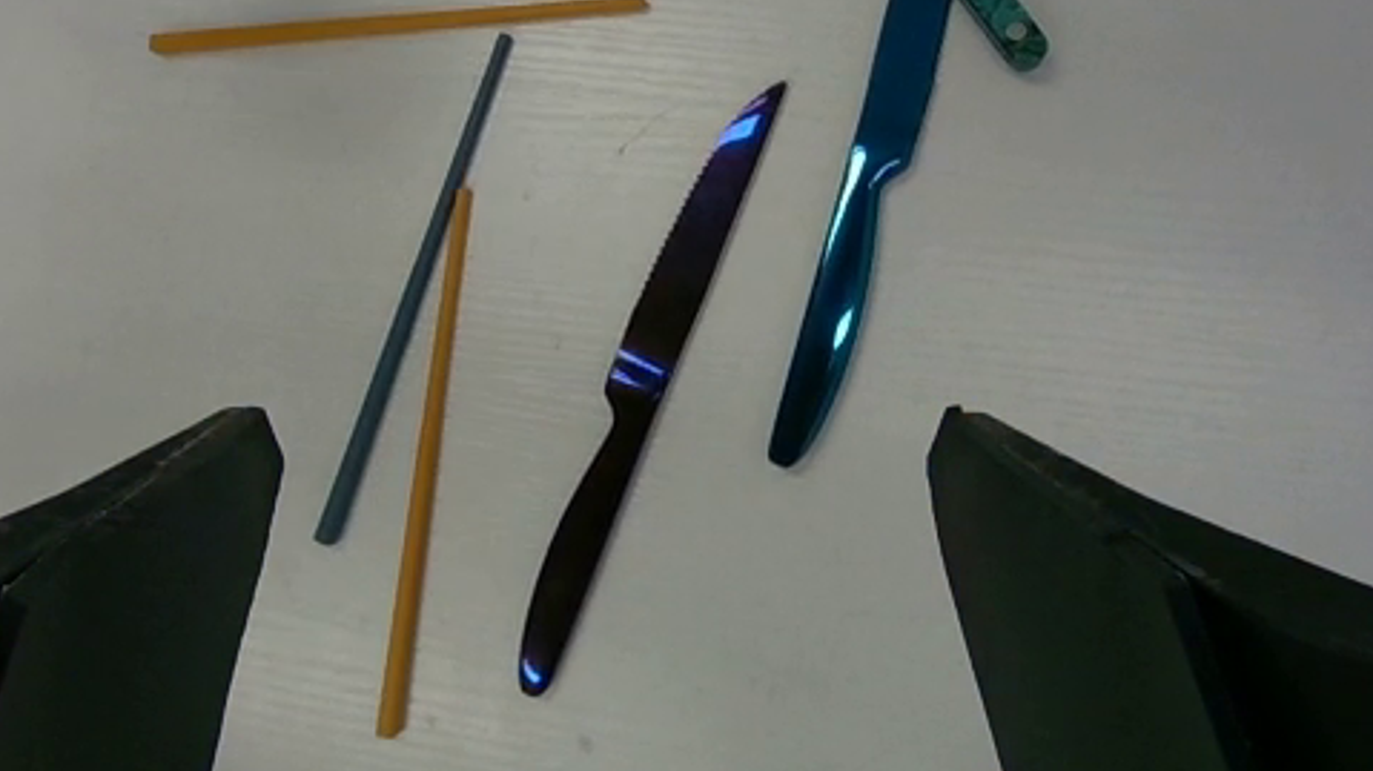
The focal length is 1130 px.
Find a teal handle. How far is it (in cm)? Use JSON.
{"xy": [1016, 35], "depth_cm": 34.0}
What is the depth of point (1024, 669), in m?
0.114
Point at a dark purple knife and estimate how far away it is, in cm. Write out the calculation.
Pixel: (683, 267)
Edge pixels: (518, 681), (751, 101)
Apparent size = √((751 − 518)² + (681 − 101)²) = 625 px
Real size ≈ 20.4 cm
Depth = focal length × real size / apparent size = 1130 × 20.4 / 625 = 36.9 cm
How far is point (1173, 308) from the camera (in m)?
0.335
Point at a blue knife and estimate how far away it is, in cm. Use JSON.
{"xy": [907, 53], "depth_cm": 35.7}
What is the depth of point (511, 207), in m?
0.386
